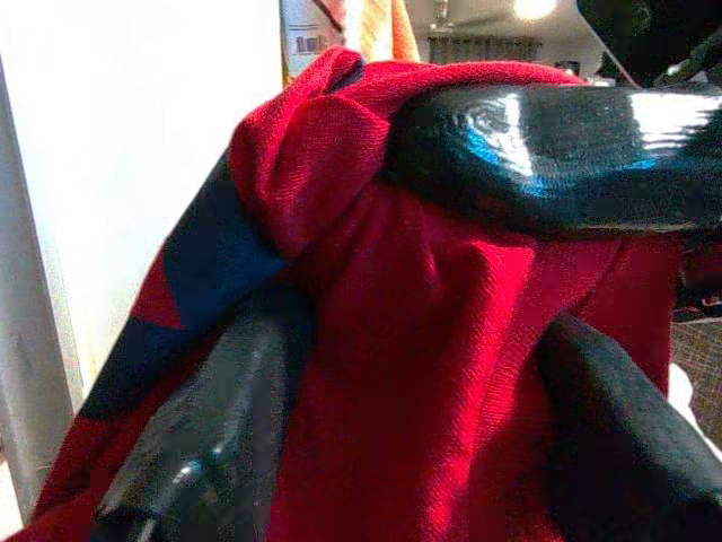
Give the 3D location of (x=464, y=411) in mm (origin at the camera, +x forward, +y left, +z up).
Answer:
(72, -16, -22)

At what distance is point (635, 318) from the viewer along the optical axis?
9.6cm

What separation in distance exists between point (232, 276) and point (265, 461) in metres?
0.033

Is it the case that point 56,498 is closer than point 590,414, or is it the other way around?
point 590,414

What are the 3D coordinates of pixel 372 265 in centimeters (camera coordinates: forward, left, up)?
(8.4, -0.2, 0.1)

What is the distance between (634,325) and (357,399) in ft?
0.197

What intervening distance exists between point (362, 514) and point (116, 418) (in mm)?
53

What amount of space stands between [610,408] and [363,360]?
4.1 centimetres

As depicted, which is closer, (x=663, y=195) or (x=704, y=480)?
(x=704, y=480)

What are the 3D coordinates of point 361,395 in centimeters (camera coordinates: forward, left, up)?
(8.6, 0.1, -2.3)

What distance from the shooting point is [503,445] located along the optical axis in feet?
0.255

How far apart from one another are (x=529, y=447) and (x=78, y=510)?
0.085 metres

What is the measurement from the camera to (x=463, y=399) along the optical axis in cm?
7.2

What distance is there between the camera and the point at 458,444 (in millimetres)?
71

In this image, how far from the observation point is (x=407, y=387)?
7.9 cm

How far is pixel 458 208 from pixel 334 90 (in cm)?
3.1

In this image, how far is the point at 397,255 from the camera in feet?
0.267

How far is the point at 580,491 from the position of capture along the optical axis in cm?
7.0

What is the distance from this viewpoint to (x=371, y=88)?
0.076 meters

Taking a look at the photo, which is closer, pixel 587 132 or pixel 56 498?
pixel 587 132

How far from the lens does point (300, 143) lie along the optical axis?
0.075 m
